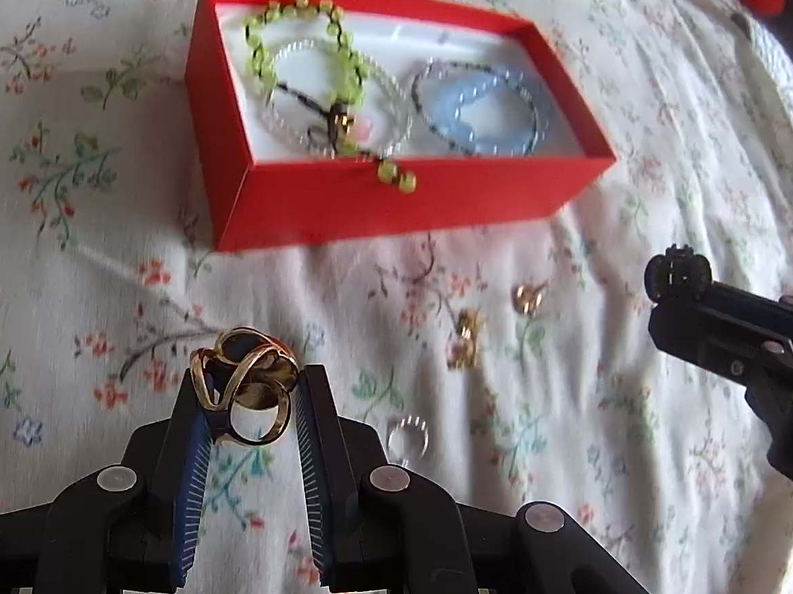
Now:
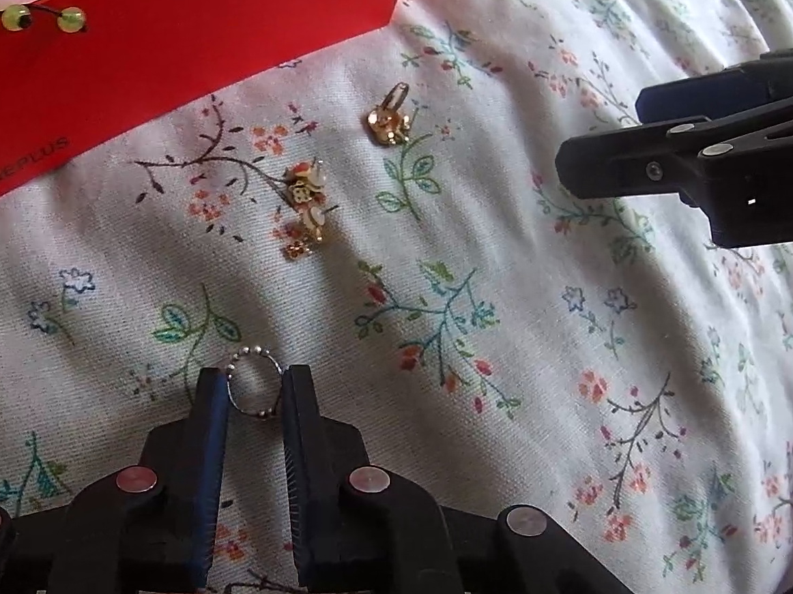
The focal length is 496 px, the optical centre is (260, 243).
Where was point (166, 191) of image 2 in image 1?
[389, 296]
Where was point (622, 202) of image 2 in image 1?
[647, 401]
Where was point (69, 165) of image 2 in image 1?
[324, 246]
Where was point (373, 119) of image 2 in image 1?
[520, 292]
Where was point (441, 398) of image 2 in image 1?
[505, 487]
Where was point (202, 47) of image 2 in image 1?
[445, 207]
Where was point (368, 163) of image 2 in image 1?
[507, 322]
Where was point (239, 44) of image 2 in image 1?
[464, 211]
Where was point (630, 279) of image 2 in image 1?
[632, 454]
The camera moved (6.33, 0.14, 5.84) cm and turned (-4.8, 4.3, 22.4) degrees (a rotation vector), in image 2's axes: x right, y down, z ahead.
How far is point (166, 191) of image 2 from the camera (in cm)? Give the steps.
Match in image 1: (389, 296)
Lens distortion: small
With the camera's turn undone = (389, 296) rotated by (4.8, -4.3, -22.4) degrees = (353, 210)
Disparity in x = 353 − 166 = 187 px
Pixels from centre = 353 − 260 = 93 px
Depth = (focal length × move right − pixels from centre × move ahead) / disparity = (496 × 6.33 − 93 × 5.84) / 187 = (3139.68 − 543.12) / 187 = 2596.56 / 187 = 13.9 cm
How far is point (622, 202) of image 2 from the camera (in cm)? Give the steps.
Match in image 1: (647, 401)
Lens distortion: too large to triangulate
Estimated depth ≈ 15.0 cm
